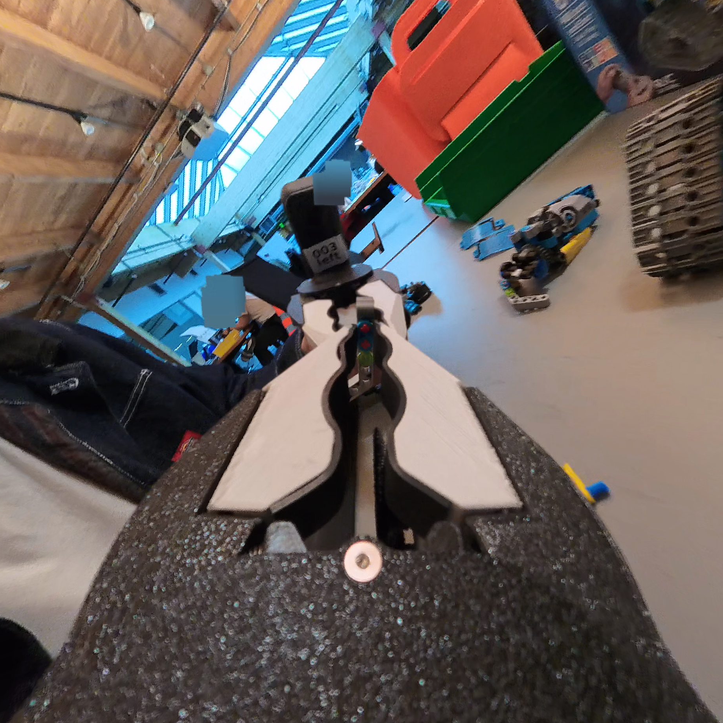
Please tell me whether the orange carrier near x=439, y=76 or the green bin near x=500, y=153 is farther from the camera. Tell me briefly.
the orange carrier
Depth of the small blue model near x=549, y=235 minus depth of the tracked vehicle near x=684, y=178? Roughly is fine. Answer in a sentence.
The small blue model near x=549, y=235 is farther by 10 cm.
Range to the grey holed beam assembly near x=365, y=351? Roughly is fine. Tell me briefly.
14 cm, roughly.
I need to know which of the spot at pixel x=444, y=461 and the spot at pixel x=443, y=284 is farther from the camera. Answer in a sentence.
The spot at pixel x=443, y=284 is further.
